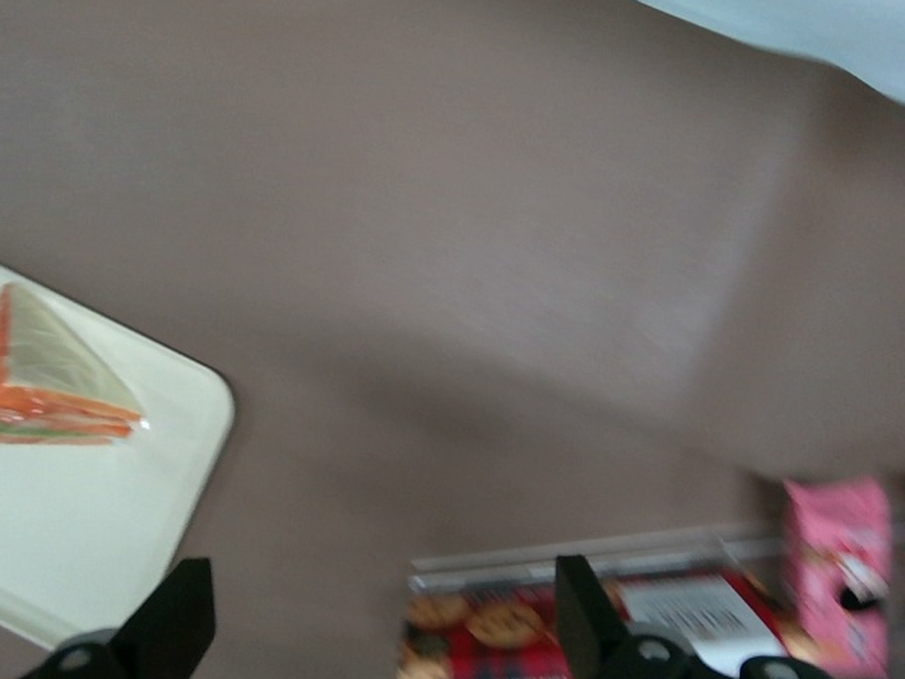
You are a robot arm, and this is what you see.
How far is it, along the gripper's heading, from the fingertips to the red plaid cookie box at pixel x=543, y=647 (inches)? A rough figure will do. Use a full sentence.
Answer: The axial distance from the jaws to the red plaid cookie box at pixel x=543, y=647 is 7 inches.
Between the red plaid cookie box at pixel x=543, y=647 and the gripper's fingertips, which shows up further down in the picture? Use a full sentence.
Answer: The red plaid cookie box at pixel x=543, y=647 is further down in the picture.
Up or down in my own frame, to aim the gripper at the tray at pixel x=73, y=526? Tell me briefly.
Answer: You'd move down.
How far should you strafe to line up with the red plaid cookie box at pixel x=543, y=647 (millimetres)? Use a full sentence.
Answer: Seen from the wrist camera, the red plaid cookie box at pixel x=543, y=647 is offset from the fingertips by 78 millimetres right.
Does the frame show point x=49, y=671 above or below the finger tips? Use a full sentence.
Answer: Point x=49, y=671 appears below the finger tips in the frame.
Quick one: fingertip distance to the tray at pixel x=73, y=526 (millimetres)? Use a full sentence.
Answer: From the fingertips, the distance to the tray at pixel x=73, y=526 comes to 428 millimetres.
